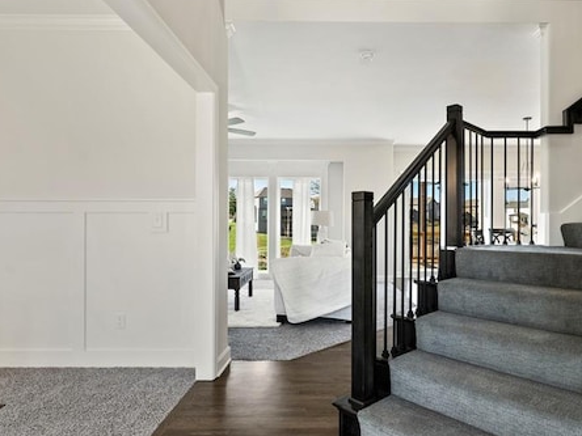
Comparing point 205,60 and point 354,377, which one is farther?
point 205,60

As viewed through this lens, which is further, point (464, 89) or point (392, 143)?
point (392, 143)

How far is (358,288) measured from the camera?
6.89ft

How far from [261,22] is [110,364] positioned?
9.85 feet

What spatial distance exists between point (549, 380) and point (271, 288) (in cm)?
585

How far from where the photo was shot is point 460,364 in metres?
1.97

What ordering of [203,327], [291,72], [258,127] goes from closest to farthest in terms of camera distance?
1. [203,327]
2. [291,72]
3. [258,127]

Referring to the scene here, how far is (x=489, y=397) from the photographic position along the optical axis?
166 centimetres

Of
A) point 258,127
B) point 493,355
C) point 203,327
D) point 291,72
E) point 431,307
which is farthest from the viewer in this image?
point 258,127

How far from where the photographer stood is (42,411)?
8.32ft

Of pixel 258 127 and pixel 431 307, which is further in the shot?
pixel 258 127

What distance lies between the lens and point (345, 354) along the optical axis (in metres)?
3.41

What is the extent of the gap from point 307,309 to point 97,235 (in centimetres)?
221

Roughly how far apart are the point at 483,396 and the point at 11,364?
3473 mm

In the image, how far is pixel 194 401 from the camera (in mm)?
2608

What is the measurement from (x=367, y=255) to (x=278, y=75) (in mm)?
2956

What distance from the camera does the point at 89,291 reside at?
11.1 ft

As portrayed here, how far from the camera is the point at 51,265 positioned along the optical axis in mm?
3389

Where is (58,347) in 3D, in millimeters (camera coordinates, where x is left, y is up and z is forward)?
(1813, -1025, 3355)

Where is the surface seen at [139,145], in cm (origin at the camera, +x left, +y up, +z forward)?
(120, 58, 337)

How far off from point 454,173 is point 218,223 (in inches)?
69.8

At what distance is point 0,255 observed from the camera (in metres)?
3.41

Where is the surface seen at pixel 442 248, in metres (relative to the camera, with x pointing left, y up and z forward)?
(-1.05, -0.21, 2.69)
